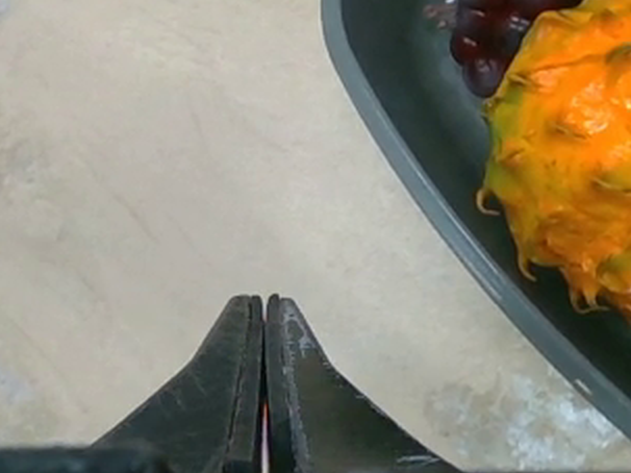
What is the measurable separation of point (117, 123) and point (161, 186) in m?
0.049

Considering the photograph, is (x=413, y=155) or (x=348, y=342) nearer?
(x=413, y=155)

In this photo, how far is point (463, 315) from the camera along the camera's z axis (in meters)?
0.321

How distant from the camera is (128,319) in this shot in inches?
15.72

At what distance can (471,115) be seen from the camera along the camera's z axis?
324 mm

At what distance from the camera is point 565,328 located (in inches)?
9.57

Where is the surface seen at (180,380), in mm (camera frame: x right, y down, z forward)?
(-17, 18, 102)

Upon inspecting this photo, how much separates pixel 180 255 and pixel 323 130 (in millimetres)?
92

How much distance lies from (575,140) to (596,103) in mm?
10

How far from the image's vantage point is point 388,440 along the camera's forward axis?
0.271ft

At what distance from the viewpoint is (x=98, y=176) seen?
424 millimetres

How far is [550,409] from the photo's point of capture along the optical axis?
0.300 m

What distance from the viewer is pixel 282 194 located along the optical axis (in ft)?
1.209

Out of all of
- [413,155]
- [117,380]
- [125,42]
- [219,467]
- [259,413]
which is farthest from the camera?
[125,42]

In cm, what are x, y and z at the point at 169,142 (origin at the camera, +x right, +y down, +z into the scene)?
(-7.3, -4.7, 40.5)

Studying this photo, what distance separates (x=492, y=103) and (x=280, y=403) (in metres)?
0.165

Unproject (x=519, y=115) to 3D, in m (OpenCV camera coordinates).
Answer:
(0.055, -0.033, 0.226)

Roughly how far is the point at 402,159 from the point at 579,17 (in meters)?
0.071

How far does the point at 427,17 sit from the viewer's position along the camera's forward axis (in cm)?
33.1

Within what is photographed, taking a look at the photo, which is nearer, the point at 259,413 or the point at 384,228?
the point at 259,413

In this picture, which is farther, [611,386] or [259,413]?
[611,386]

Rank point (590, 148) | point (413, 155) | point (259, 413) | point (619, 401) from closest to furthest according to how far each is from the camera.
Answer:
point (259, 413), point (590, 148), point (619, 401), point (413, 155)
